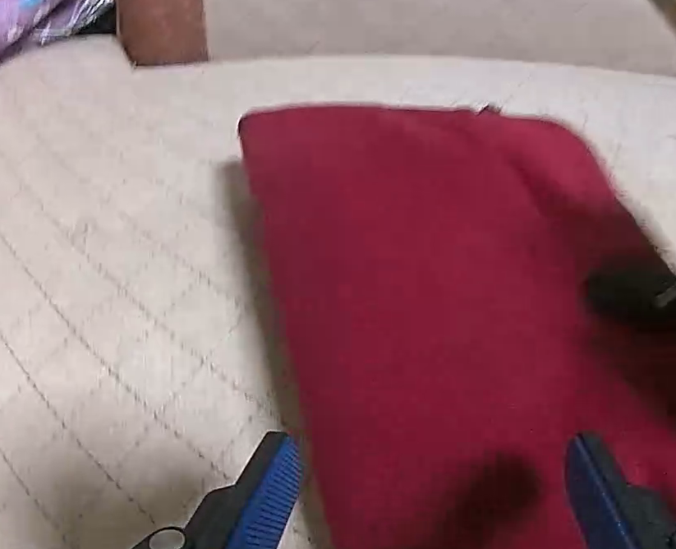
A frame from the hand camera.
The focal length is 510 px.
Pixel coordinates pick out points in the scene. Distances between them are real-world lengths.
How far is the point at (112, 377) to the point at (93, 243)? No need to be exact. 94 mm
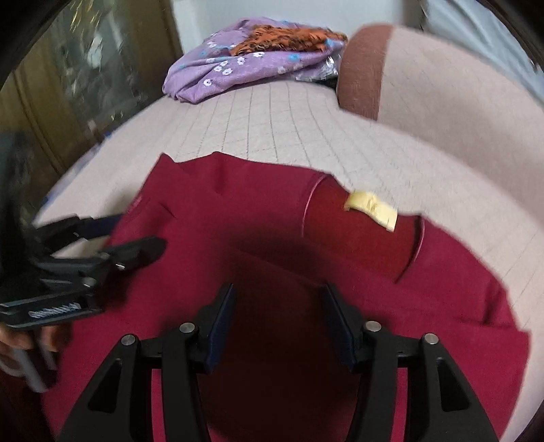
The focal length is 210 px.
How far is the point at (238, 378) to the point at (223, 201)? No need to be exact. 130 mm
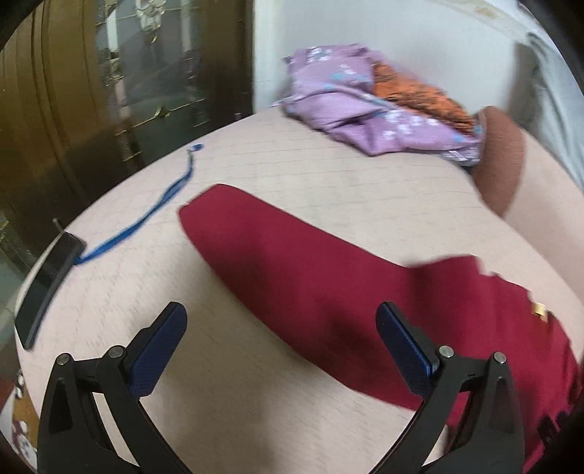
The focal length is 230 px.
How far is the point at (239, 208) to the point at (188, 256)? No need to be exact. 71 mm
